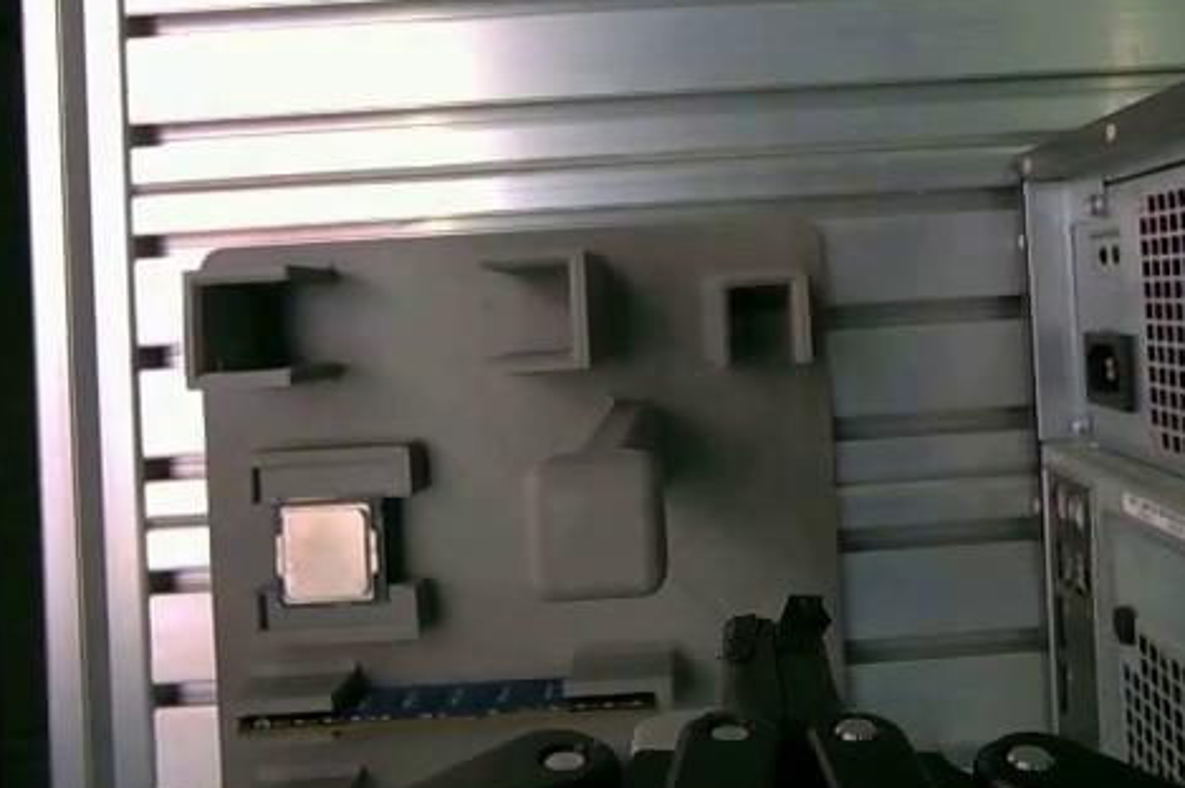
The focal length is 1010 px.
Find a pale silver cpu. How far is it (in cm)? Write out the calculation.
Location: (329, 549)
Opposite edges: (276, 554), (377, 554)
Apparent size = 377 - 276 = 101 px
Actual size ~ 3.4 cm
Depth = focal length * actual size / apparent size = 1010 * 3.4 / 101 = 34.0 cm
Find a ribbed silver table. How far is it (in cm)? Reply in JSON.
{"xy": [541, 29], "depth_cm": 36.3}
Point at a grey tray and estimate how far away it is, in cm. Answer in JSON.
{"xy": [741, 511], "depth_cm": 35.2}
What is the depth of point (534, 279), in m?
0.35
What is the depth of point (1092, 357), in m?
0.33
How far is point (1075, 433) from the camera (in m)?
0.35
